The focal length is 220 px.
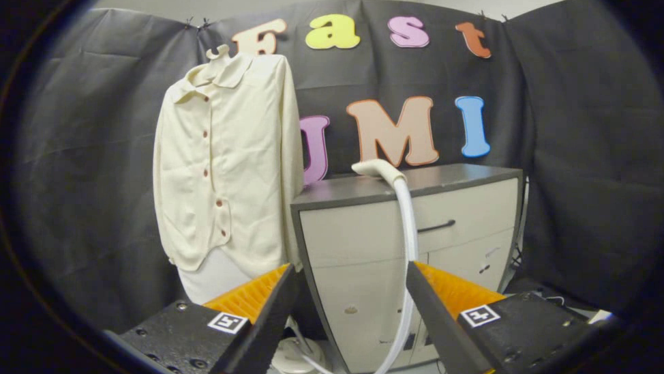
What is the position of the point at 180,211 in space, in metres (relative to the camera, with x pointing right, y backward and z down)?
(-0.386, -0.472, 0.076)

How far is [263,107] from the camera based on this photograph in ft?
1.47

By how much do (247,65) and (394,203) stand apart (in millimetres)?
512

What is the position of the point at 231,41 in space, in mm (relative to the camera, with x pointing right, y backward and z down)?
(-497, -744, -758)

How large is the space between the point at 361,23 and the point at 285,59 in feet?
1.88

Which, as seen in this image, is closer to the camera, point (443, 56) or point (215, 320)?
point (215, 320)

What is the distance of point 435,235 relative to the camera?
0.42 m

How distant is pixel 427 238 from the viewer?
423 millimetres

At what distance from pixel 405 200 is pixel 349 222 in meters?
0.12

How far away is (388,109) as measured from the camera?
78.9 cm

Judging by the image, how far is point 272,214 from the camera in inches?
17.51

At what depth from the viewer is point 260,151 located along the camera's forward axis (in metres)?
0.45

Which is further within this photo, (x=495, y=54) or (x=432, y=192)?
(x=495, y=54)

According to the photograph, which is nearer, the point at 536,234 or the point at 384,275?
the point at 384,275

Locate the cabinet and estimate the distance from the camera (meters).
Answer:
(355, 234), 0.421 meters

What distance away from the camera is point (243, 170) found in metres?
0.45

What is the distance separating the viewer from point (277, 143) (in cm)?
45.6

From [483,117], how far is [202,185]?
1.08 m
